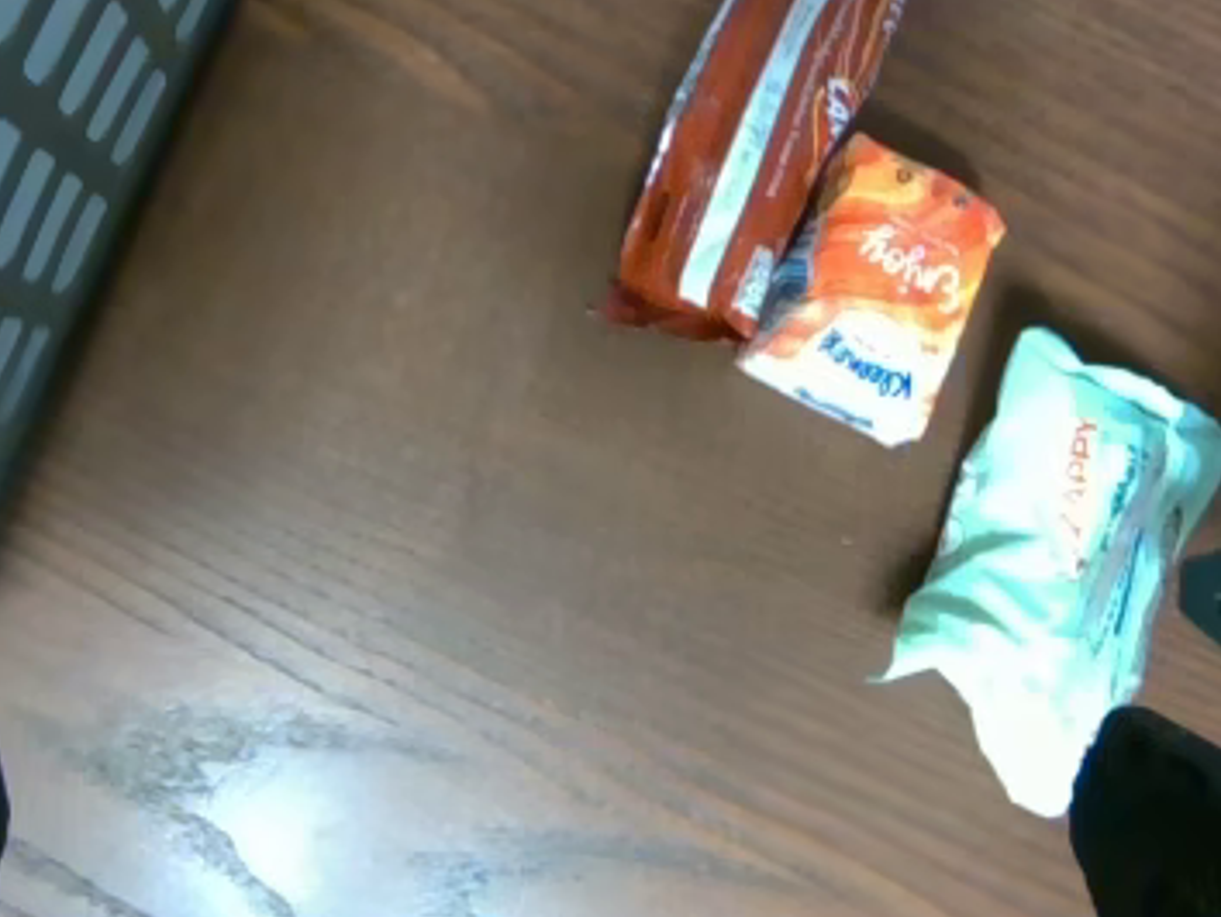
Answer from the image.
left or right: which way does the pale teal pouch @ 1095,463 go to reach the orange packet @ 881,274?
left
To head to the orange-red wrapper @ 788,60, should the pale teal pouch @ 1095,463 move down or up in the image?
up
What is the camera-frame offset (left/right, up/down, forward/back) of the orange packet @ 881,274 relative to the orange-red wrapper @ 788,60? Answer in metres. Round it. Use signs: + is right and down and forward.
[+0.02, +0.06, -0.01]
Would a finger opening of 0.1 meters be wide enough for the orange packet @ 881,274?
yes
